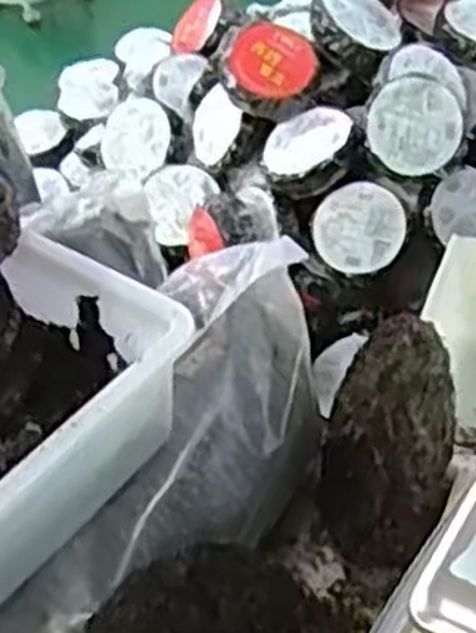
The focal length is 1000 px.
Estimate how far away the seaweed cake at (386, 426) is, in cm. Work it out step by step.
Edge pixels: (402, 312), (374, 572)
Real span ≈ 21.9 cm
Apparent span = √((402 - 374)² + (572 - 312)²) = 262 px
Distance from the camera = focal length × real span / apparent span = 1000 × 21.9 / 262 = 83.6 cm
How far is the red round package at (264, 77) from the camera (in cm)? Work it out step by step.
Edge pixels: (226, 48), (310, 90)
Real span ≈ 16.4 cm
Apparent span = √((310 - 226)² + (90 - 48)²) = 94 px
Distance from the camera = focal length × real span / apparent span = 1000 × 16.4 / 94 = 174.5 cm
